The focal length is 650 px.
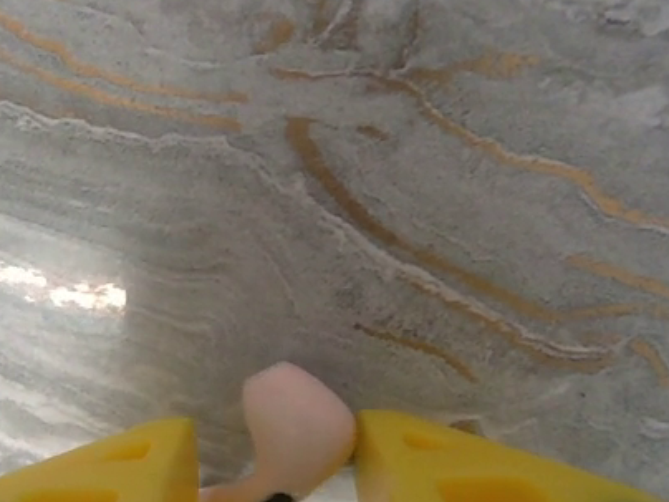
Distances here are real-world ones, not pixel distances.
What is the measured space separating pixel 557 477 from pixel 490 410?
21 millimetres

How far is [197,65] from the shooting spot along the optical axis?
0.257 feet

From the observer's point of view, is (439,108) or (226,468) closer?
(439,108)

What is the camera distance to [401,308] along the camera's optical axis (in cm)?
9.0

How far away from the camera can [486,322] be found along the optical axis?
0.295ft

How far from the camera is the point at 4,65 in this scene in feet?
0.259

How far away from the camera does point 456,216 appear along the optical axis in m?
0.085

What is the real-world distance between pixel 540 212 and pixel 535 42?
0.069 feet

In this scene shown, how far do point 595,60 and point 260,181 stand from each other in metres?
0.043

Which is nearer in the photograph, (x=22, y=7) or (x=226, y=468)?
(x=22, y=7)

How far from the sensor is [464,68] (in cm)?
7.8

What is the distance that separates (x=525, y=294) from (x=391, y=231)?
20 millimetres

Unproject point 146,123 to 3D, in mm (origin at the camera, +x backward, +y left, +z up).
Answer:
(-81, 24, 17)

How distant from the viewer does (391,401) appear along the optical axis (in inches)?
3.74

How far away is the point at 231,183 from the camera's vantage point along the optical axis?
0.275 ft

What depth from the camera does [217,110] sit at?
0.264 feet

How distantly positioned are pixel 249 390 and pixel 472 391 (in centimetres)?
3.1

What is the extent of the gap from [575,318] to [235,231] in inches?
1.82

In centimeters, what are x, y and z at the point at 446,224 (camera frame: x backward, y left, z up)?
(-8.5, -1.4, 0.4)

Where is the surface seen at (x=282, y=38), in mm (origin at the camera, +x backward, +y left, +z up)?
(-77, 6, 26)
